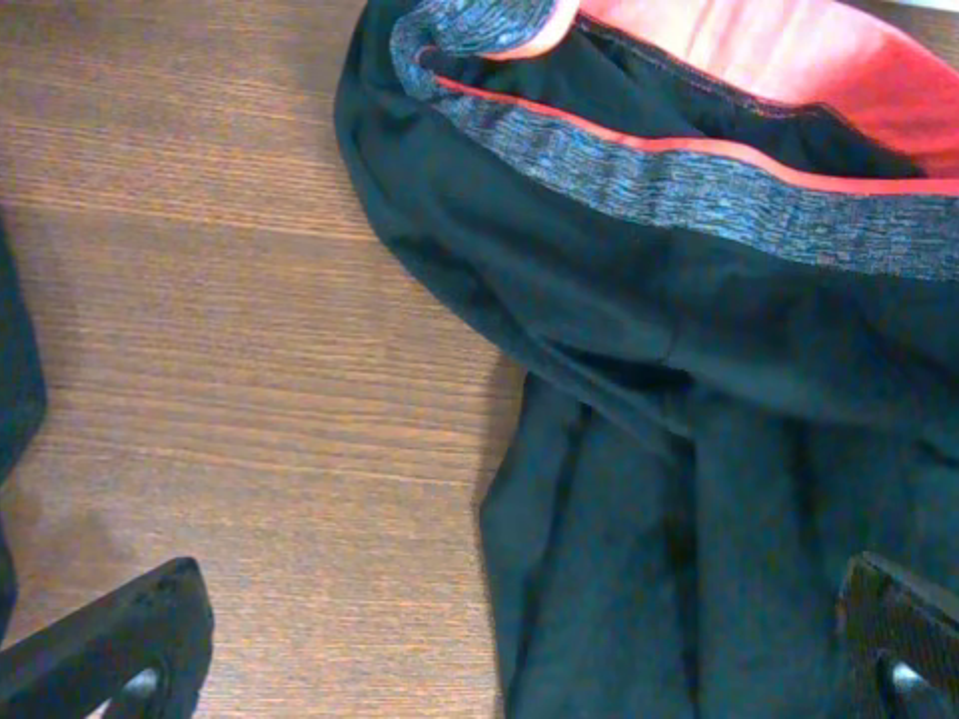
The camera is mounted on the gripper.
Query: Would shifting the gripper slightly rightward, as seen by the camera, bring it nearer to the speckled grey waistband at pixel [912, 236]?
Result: yes
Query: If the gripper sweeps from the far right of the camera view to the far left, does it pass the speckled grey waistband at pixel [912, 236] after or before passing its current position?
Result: before
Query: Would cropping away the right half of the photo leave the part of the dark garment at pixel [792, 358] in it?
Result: no
